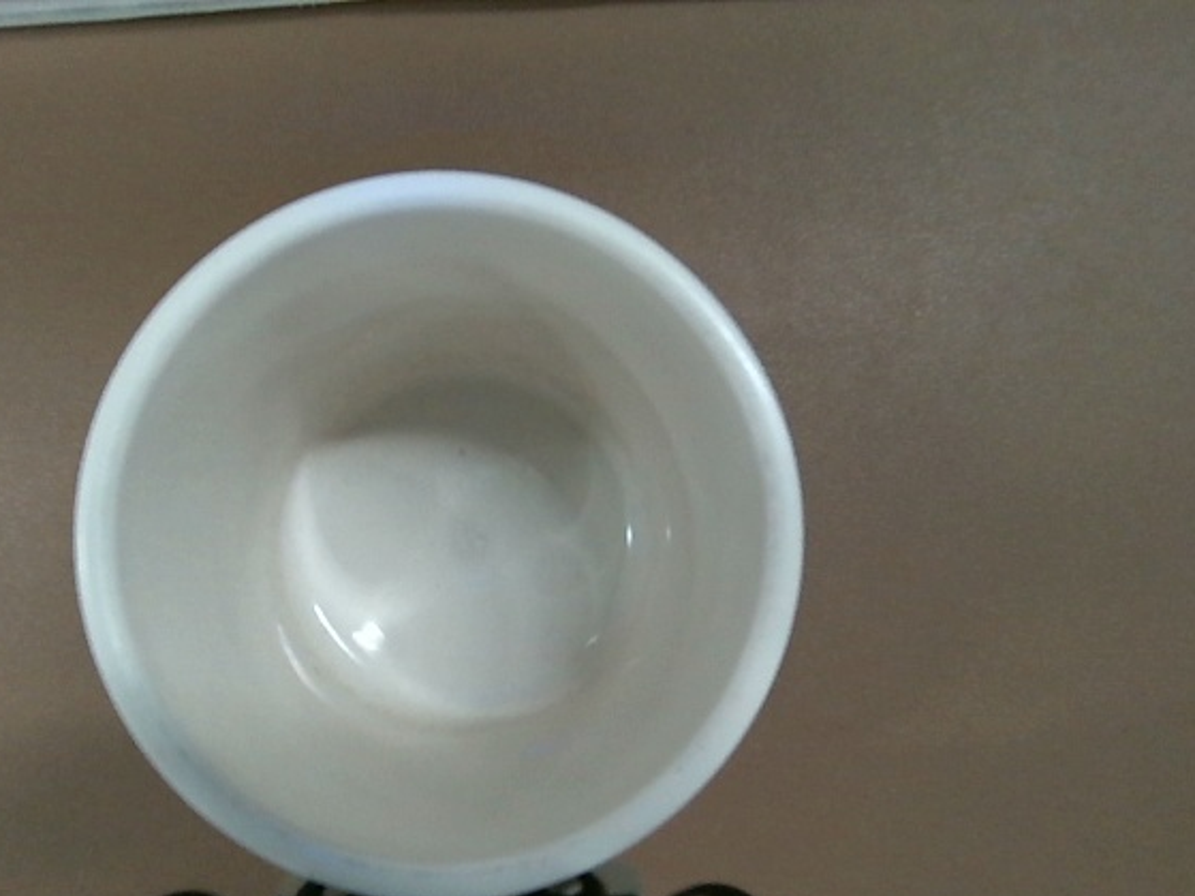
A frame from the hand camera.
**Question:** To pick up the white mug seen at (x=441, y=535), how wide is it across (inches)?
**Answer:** 3.8 inches

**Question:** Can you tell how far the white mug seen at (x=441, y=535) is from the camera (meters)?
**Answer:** 0.175 meters

